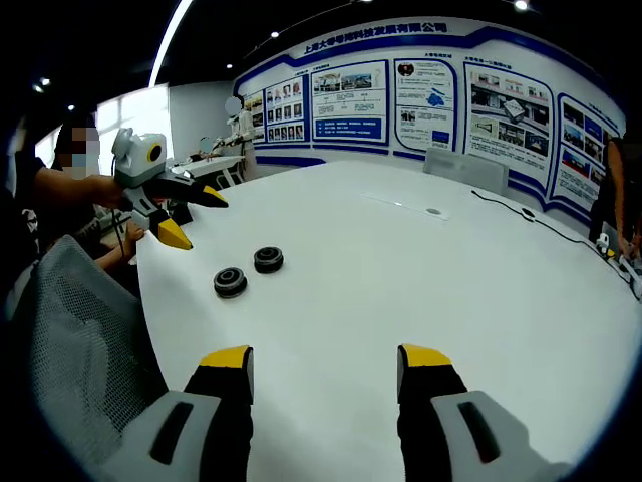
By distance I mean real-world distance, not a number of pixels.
1. Quick check: how far is the point at <327, 72> from the point at <272, 298>?
290.0 centimeters
2. How far back from the lens is the point at <253, 420>?
12.0 centimeters
3. How much distance separates the camera from the point at <327, 72>?
201.8 centimeters
4. How far is the point at <499, 222> to the point at <427, 172>?
62.1 centimeters
